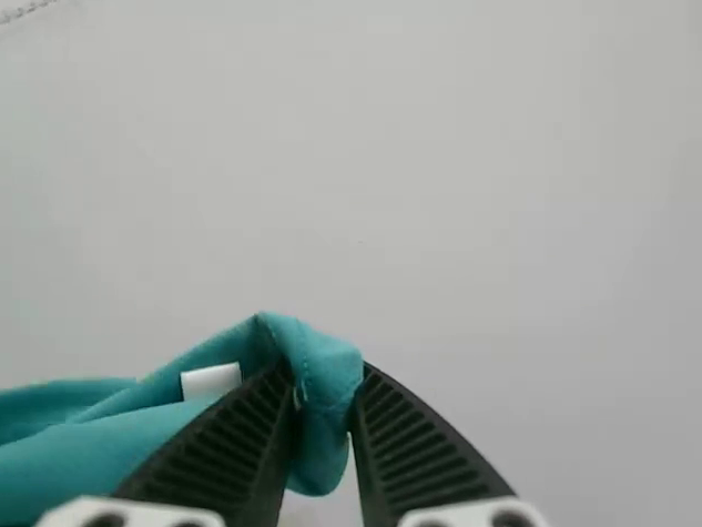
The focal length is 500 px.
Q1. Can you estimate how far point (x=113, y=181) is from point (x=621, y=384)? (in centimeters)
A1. 43.7

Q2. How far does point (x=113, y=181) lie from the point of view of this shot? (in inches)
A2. 17.1

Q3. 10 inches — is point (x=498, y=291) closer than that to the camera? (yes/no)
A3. no

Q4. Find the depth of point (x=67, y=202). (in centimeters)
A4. 42.5

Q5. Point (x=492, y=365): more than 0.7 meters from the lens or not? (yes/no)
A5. no

